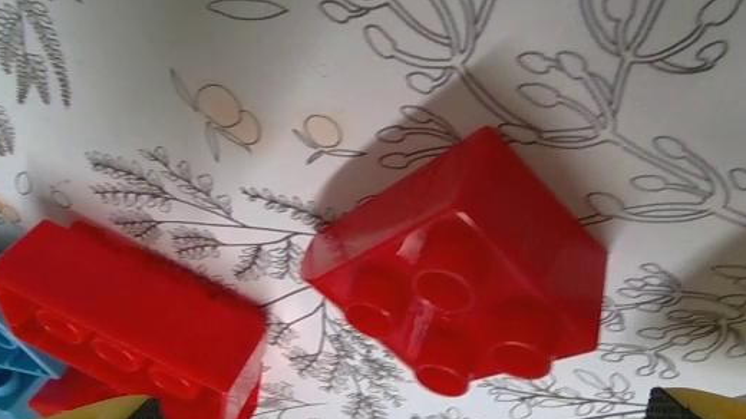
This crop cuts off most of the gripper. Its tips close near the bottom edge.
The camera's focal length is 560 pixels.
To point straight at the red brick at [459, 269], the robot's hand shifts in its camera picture up.
